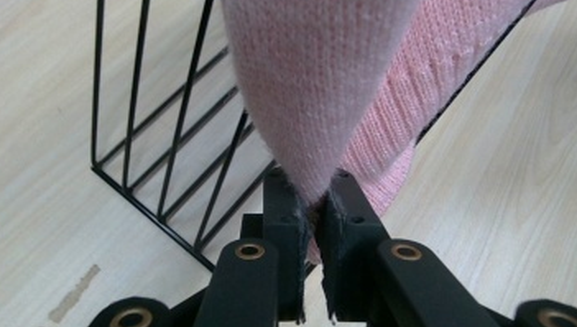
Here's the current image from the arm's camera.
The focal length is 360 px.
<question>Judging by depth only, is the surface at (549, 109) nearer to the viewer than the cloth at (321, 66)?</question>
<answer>No</answer>
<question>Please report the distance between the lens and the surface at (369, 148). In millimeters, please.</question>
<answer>115 mm</answer>
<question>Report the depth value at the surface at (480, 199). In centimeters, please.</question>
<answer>27.0 cm</answer>
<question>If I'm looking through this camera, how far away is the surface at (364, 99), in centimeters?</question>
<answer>8.2 cm</answer>
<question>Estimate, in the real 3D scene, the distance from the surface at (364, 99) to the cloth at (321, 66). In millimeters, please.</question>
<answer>14 mm</answer>
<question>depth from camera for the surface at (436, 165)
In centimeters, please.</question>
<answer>27.9 cm</answer>
